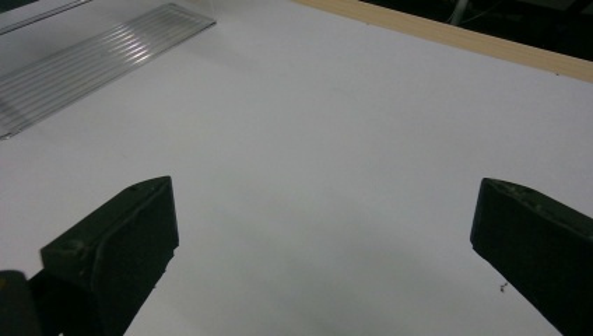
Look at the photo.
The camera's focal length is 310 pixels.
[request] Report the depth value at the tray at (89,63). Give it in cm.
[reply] 31.9 centimeters
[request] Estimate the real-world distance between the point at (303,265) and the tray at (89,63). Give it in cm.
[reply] 31.1 centimeters
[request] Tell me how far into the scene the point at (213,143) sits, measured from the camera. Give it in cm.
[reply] 24.5 centimeters
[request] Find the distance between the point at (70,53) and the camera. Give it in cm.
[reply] 33.2 centimeters
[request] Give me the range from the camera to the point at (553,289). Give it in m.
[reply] 0.068 meters
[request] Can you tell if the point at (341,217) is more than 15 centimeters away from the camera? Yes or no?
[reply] yes
